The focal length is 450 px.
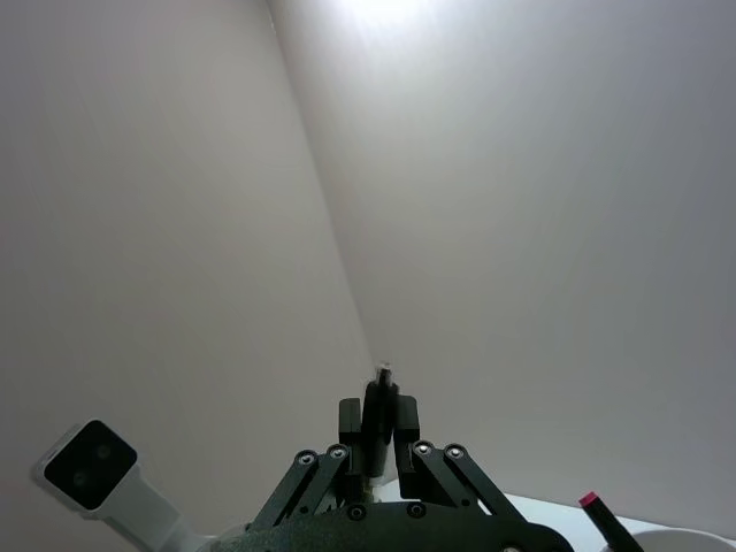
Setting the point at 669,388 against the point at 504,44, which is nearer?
the point at 669,388

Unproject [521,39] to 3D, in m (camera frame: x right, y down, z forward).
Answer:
(0.191, -0.292, 0.553)

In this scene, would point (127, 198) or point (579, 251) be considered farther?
point (127, 198)

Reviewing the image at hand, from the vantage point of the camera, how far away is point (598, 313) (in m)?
0.542

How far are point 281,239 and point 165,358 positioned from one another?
303 mm

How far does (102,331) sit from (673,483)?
2.370 ft

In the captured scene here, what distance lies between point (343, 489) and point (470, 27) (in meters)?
0.630

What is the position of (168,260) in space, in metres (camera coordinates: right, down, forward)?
(-0.297, -0.024, 0.680)

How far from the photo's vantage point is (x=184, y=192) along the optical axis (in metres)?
0.724

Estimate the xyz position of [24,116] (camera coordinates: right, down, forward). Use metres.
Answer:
(-0.442, -0.207, 0.582)

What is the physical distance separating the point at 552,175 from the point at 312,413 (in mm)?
556

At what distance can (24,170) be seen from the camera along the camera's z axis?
569mm

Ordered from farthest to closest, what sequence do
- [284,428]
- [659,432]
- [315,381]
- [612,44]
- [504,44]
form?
[315,381]
[284,428]
[504,44]
[659,432]
[612,44]

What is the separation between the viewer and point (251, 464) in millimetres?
707

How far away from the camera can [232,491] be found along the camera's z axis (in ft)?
2.221

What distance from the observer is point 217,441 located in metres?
0.676

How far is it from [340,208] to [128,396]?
0.523m

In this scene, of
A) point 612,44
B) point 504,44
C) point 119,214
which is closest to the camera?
point 612,44

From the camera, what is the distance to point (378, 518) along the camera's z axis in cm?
10.5

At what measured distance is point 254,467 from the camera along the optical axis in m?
0.710

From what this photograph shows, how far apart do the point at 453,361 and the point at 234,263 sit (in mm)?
404

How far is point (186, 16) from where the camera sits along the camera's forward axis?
2.601ft

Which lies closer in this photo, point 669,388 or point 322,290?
point 669,388
